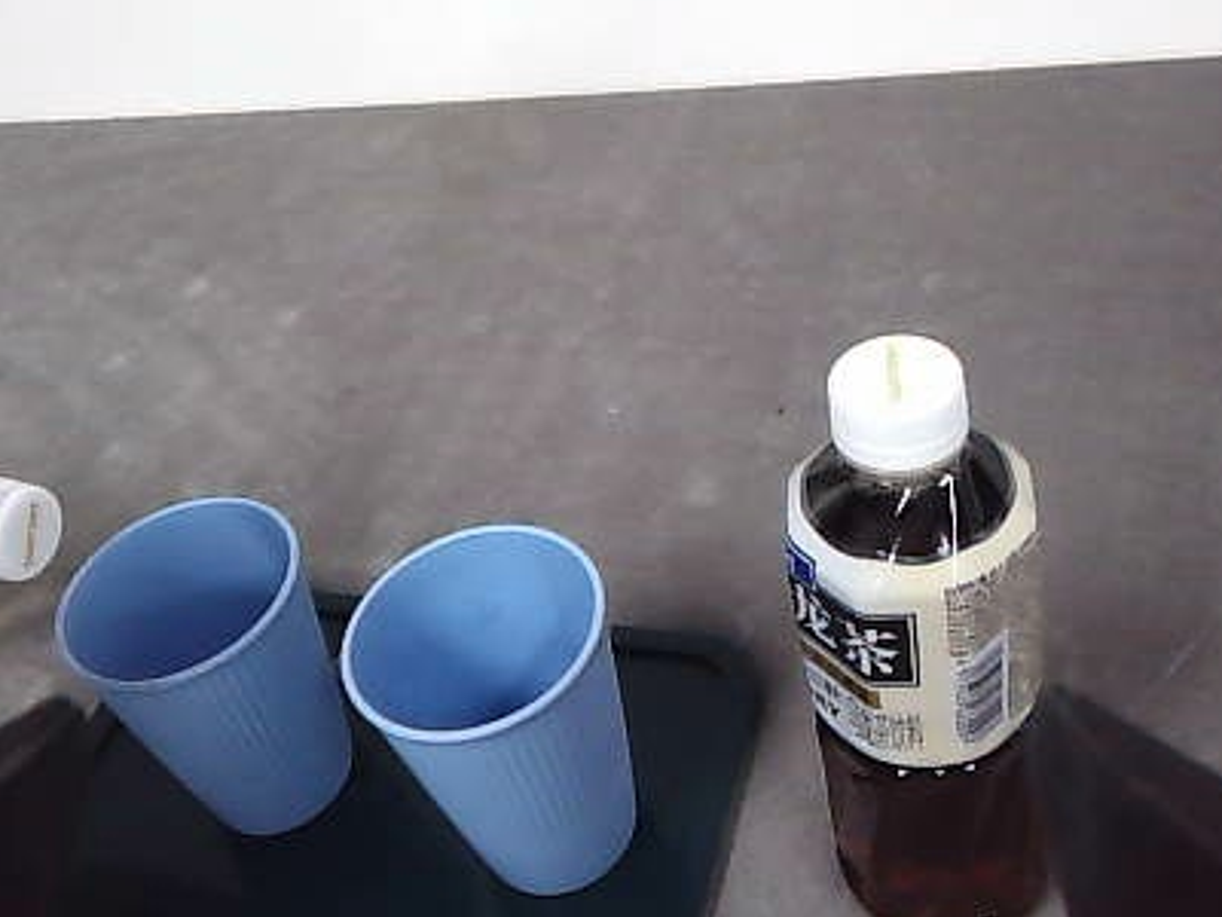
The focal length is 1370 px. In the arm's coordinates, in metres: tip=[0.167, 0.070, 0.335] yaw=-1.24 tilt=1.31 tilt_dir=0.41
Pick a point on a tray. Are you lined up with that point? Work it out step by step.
Tray: pixel (673, 915)
Going straight down, the gripper lands: below the picture
Gap right in the picture ≈ -0.047 m
Gap up in the picture ≈ 0.176 m
Picture right, in the arm's axes = (cos(yaw), sin(yaw)) = (cos(-1.24), sin(-1.24)) = (0.325, -0.946)
Picture up, in the arm's axes = (-sin(yaw), cos(yaw)) = (0.946, 0.325)
Move = gap right * picture right + gap up * picture up = -0.047 * (0.325, -0.946) + 0.176 * (0.946, 0.325) = (0.151, 0.102) m
Goal = tip + move = (0.167, 0.070) + (0.151, 0.102) = (0.318, 0.172) m
Length of the move = sqrt(0.151^2 + 0.102^2) = 0.182 m
Lined up (within 0.02 m)? 0.182 >= 0.02, so no
